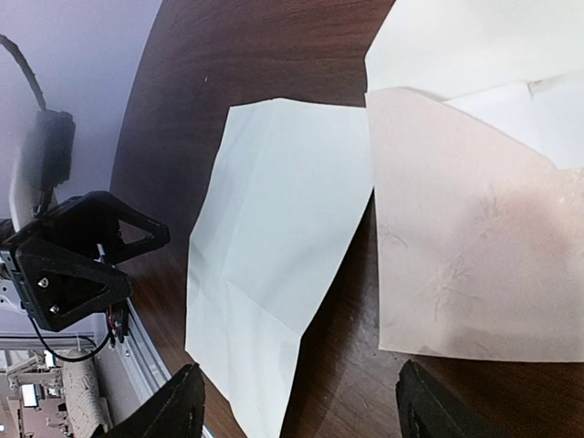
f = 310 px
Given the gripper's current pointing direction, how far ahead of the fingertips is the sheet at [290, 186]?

~9.5 centimetres

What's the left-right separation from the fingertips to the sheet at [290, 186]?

Left by 0.5 centimetres

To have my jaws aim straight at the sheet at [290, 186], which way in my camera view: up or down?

Up

